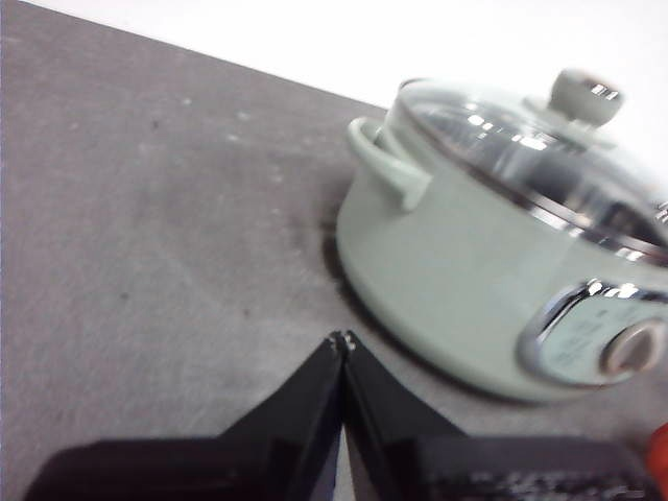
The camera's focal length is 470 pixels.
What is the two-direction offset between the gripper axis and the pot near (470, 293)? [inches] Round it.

right by 3, down by 2

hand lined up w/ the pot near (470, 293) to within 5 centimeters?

No

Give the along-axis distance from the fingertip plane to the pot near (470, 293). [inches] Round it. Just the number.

5

